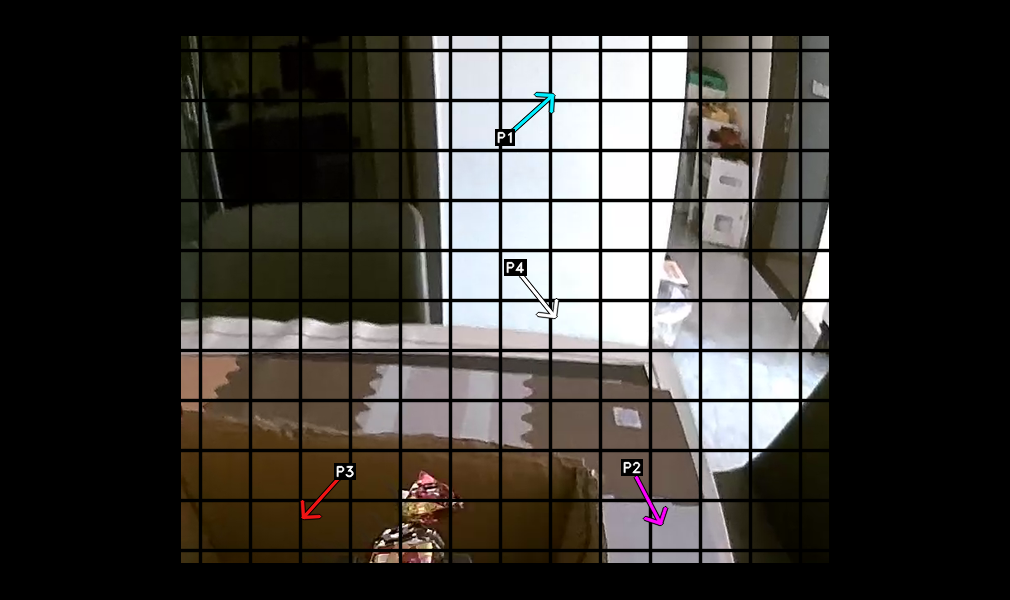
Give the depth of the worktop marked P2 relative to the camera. 362 mm
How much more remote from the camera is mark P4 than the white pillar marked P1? 262 mm
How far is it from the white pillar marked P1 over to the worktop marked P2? 1047 mm
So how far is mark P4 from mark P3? 1218 mm
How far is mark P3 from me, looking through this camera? 243 mm
